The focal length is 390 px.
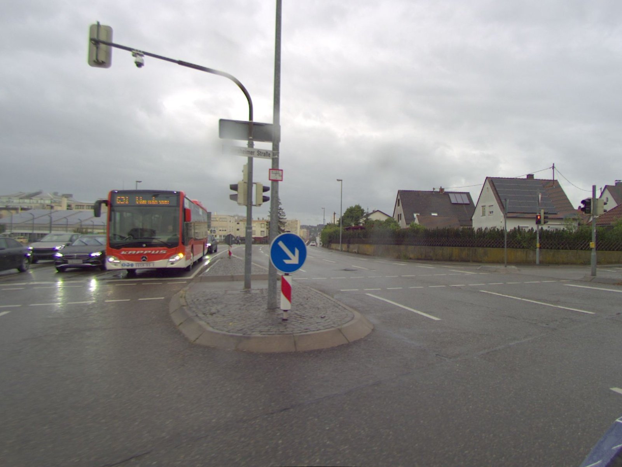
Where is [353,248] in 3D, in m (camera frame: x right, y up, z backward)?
(4.38, -1.45, -39.81)

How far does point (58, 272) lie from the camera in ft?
49.7

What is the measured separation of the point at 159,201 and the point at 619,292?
1363cm

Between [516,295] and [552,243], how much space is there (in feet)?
54.8

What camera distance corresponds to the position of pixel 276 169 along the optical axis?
6774 millimetres

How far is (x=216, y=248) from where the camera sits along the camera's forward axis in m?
34.3

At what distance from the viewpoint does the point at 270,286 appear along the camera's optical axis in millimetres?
10690

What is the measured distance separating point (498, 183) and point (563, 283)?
1531 inches

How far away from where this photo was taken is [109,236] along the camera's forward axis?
525 inches

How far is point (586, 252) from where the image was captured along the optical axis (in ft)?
71.0

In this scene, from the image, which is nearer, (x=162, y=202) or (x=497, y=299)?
(x=497, y=299)

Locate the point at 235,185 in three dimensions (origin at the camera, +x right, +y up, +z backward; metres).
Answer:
(-1.99, 1.24, -10.22)

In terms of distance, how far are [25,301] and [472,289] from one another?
10.4 meters

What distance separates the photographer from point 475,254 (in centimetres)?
2471

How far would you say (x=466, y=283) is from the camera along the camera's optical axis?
11371mm

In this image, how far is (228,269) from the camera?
47.0 feet

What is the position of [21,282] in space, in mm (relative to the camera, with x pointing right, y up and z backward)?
(-8828, -1428, -11995)

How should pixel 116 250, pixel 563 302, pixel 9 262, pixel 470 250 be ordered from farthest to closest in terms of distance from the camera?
1. pixel 470 250
2. pixel 9 262
3. pixel 116 250
4. pixel 563 302

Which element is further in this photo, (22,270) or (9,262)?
(22,270)

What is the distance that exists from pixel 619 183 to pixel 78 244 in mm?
72872

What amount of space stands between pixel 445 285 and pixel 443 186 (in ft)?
201

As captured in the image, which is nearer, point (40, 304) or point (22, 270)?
point (40, 304)

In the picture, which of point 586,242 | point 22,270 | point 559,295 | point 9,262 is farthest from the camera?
point 586,242
